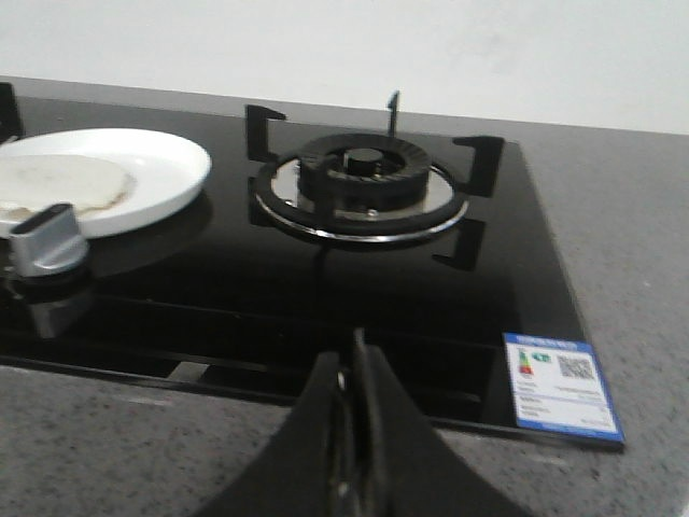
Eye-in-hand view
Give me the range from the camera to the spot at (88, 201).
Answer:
38.0 cm
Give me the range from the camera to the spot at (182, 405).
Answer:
25.1 cm
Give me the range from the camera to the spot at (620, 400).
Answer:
26.7 cm
